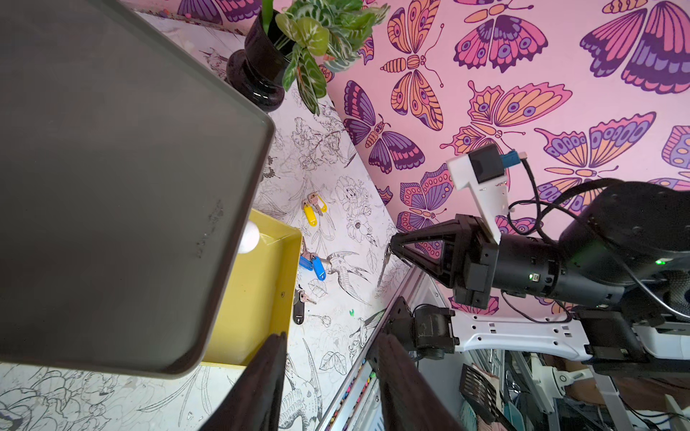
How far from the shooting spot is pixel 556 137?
0.53 metres

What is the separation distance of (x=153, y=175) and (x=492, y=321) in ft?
1.83

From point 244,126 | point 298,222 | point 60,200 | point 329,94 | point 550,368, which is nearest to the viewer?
point 60,200

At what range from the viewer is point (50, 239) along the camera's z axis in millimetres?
113

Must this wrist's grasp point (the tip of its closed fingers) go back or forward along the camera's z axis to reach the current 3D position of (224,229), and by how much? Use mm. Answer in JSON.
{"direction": "forward", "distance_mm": 76}

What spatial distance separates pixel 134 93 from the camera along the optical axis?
15.9cm

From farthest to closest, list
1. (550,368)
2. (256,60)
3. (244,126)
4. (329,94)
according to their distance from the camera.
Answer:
(550,368), (329,94), (256,60), (244,126)

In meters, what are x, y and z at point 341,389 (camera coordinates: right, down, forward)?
(0.012, 0.297, 0.428)

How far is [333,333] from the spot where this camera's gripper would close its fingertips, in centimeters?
39.7

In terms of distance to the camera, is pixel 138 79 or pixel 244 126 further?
pixel 244 126

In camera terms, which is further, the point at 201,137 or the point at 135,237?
the point at 201,137

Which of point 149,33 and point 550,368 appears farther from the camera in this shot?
point 550,368

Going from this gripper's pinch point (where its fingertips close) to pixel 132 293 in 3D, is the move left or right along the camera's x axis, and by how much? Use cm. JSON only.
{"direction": "left", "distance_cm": 10.6}

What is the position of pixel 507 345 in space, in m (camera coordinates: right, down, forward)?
(0.312, 0.226, 0.433)

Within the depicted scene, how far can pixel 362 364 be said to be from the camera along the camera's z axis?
1.572 feet

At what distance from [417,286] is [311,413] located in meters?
0.45

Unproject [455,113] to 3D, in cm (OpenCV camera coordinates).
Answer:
(31.3, -23.8, 62.4)

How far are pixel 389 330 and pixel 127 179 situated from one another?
1.769 ft

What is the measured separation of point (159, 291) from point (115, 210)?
4.8 cm

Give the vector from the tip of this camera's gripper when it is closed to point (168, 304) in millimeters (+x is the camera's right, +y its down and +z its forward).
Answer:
(-93, -2, 40)

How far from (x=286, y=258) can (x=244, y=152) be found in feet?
0.81

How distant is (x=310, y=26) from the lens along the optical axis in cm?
24.3

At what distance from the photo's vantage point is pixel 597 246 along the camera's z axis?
0.658ft

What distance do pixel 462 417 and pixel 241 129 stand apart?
831 millimetres

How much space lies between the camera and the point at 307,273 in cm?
46.1

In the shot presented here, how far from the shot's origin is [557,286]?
0.23 m

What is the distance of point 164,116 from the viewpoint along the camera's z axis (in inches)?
6.61
